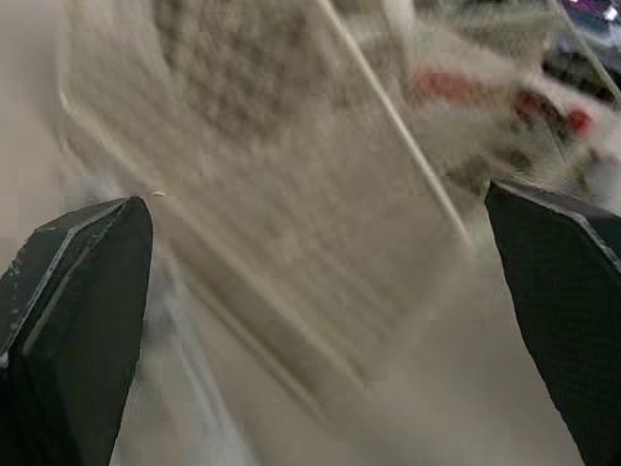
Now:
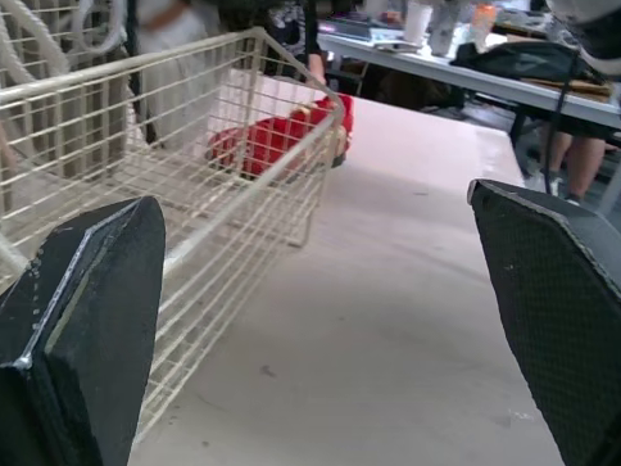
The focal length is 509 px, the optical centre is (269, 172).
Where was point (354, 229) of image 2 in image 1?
hidden
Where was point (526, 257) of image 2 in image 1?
on the gripper
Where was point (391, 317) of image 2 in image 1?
hidden
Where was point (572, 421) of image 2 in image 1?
on the gripper
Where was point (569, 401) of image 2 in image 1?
on the gripper
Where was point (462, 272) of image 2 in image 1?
out of view
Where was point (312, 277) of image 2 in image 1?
hidden
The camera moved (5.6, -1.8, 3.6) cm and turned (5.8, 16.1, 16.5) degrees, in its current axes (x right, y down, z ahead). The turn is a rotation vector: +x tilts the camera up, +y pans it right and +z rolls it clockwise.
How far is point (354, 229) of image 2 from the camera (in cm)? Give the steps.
Same point in image 1: hidden, so can't triangulate
Estimated depth ~ 40.6 cm
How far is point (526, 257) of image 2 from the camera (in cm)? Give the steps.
Same point in image 1: it moves with the camera, so can't triangulate
Estimated depth ~ 8.1 cm
